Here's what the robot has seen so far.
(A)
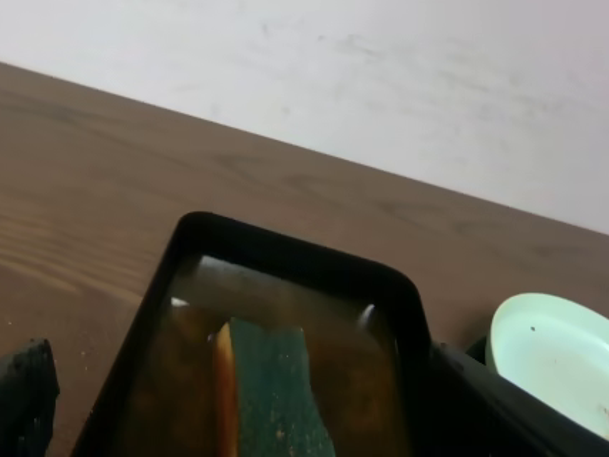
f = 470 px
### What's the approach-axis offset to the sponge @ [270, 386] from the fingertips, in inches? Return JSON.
{"answer_in": 4.5}

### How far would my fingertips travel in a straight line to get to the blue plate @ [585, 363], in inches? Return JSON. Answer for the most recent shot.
{"answer_in": 15.4}

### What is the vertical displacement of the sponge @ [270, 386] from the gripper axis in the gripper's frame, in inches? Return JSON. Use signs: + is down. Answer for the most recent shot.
{"down_in": 5.2}

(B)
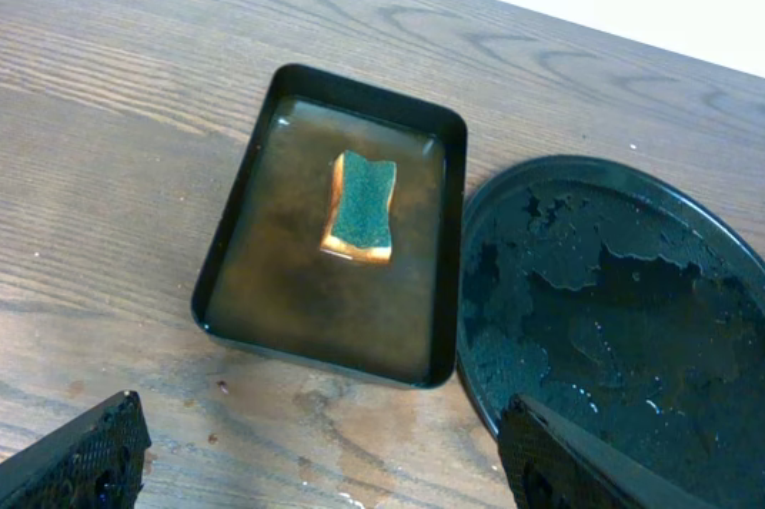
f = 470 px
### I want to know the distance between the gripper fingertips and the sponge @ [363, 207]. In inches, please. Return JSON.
{"answer_in": 11.7}

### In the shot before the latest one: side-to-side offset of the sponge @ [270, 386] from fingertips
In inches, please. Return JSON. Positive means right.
{"right_in": 0.7}

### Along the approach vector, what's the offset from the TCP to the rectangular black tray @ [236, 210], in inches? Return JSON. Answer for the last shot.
{"answer_in": 11.3}

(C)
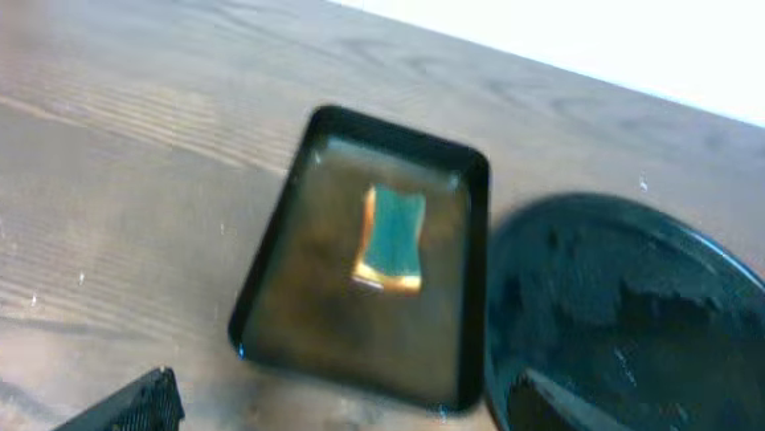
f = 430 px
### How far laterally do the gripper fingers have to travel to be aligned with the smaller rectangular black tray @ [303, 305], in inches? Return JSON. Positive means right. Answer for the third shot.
{"right_in": -1.3}

